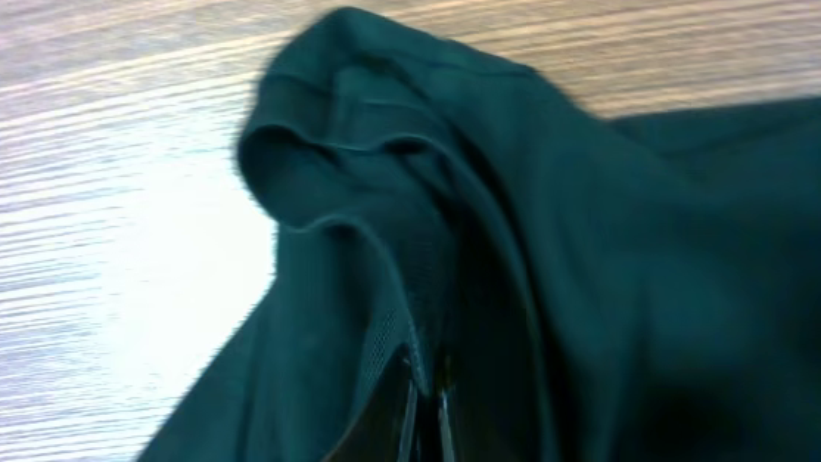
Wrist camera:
Q: Based on the wrist camera, what up or down move of the end effector aligns it with the cloth @ 656,253? (Unit: cm) Just the number. Use signs: + is down.
A: -0.5
Q: Could you tell me how far to the left or right the cloth @ 656,253 is from the fingers? (Unit: cm) Just the number. Count right as positive.
A: +5.9
Q: In the direction the gripper is pointing, how far off is the cloth @ 656,253? (Unit: cm) Just the number.
A: 3.3
